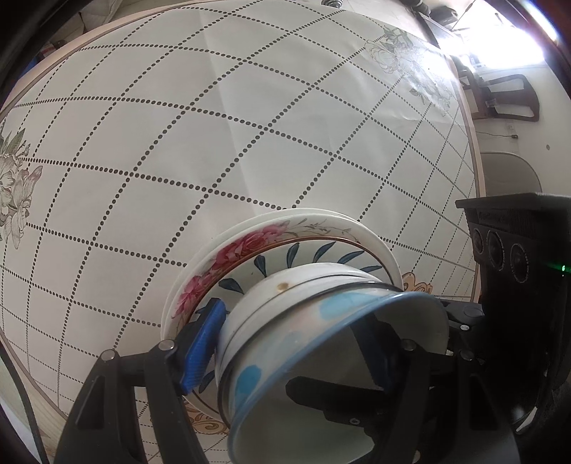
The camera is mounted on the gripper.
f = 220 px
Give the depth of the dotted tablecloth seen at x=214, y=143 relative to the camera. [centimeters] Answer: 14.0 centimetres
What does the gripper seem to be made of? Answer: The gripper seems to be made of black plastic.
Let me know the depth of the point at x=211, y=172. [centimeters] Answer: 14.4 centimetres
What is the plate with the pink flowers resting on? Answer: It is resting on a table covered with a pale, diamond-patterned cloth.
The point at x=373, y=91 — depth? [centimeters] Answer: 17.6 centimetres
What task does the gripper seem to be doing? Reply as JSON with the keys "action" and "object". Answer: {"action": "holding over a plate", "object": "white and light blue cup or bowl"}
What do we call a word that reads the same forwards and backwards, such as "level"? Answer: A word that reads the same in both directions is called a palindrome.
